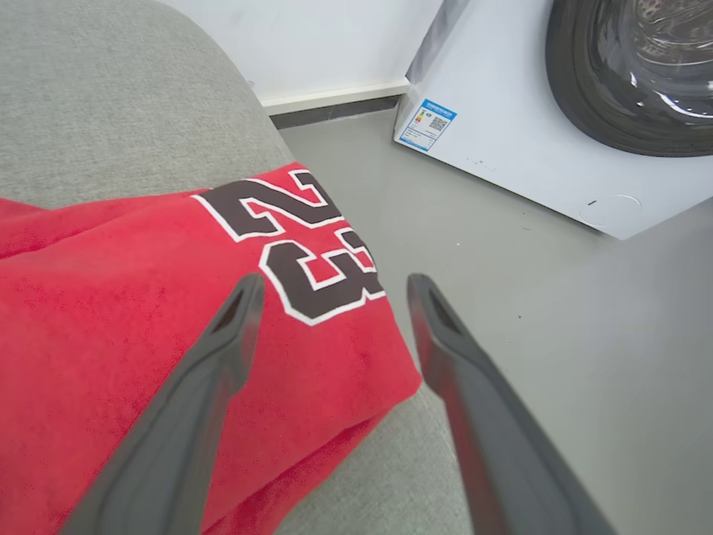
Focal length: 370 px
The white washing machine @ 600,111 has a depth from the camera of 56 centimetres.
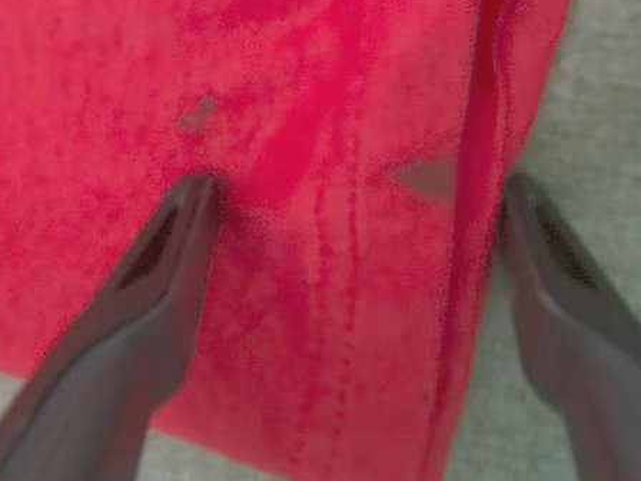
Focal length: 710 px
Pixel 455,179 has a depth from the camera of 10 centimetres.
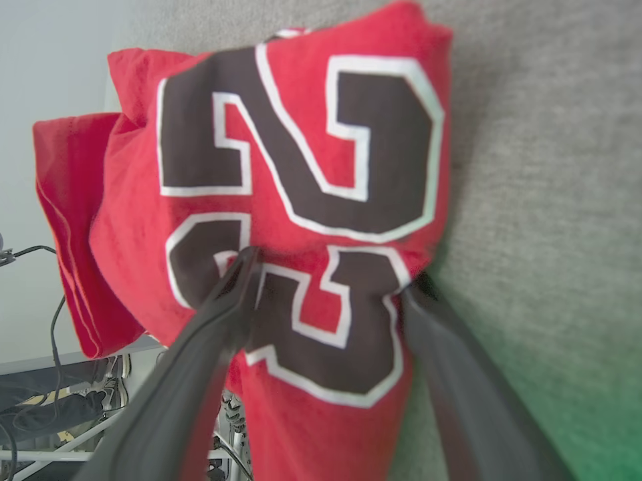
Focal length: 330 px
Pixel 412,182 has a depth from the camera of 8 centimetres.
